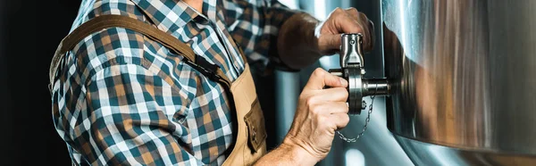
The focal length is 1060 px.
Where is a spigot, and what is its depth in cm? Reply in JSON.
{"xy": [357, 73], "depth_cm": 154.1}
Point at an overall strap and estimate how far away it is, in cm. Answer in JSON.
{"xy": [141, 29], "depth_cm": 154.8}
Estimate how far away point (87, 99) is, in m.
1.505
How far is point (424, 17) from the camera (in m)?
1.401
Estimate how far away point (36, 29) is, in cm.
182.4
